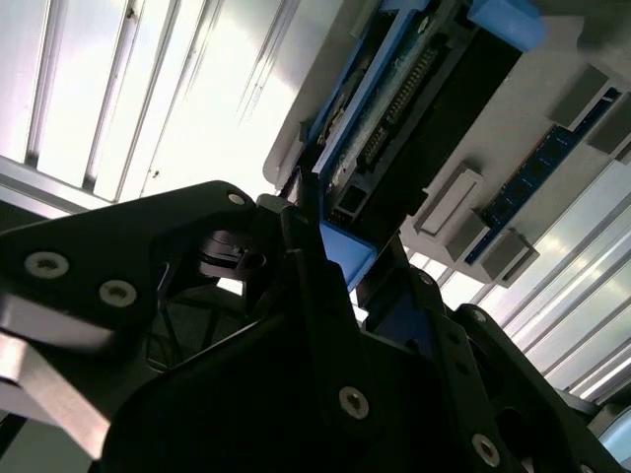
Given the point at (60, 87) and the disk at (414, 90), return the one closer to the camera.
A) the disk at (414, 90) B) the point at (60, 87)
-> A
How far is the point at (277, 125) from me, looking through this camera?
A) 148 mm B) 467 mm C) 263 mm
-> C
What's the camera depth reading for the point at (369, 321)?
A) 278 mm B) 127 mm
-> B
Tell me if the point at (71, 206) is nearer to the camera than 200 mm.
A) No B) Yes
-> A
